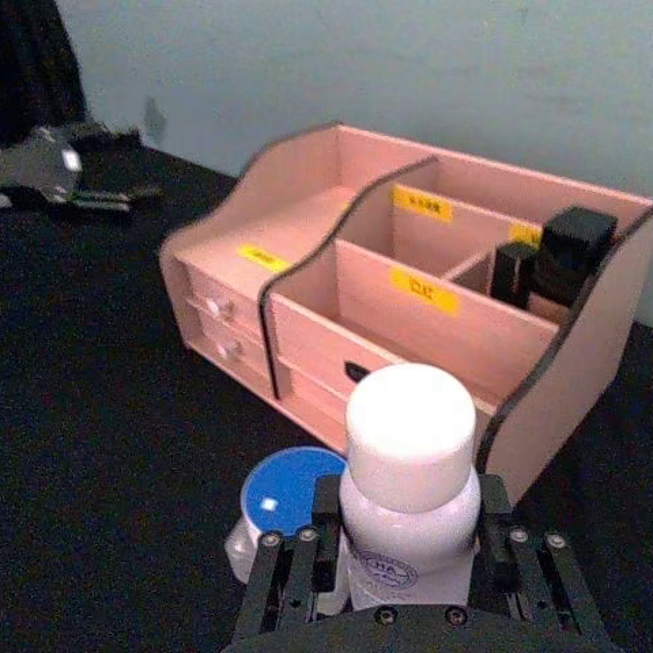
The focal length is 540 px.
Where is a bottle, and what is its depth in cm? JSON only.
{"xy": [410, 495], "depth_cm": 13.3}
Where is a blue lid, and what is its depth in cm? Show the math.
Pixel: (276, 495)
Opposite edges: (259, 528), (313, 446)
Span in pixels = sqrt((313 - 259)^2 + (528 - 446)^2) = 98 px
Actual span: about 4.9 cm
Depth = focal length * actual span / span in pixels = 540 * 4.9 / 98 = 27.0 cm
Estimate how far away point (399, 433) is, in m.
0.128
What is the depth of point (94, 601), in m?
0.263
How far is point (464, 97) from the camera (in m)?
0.473
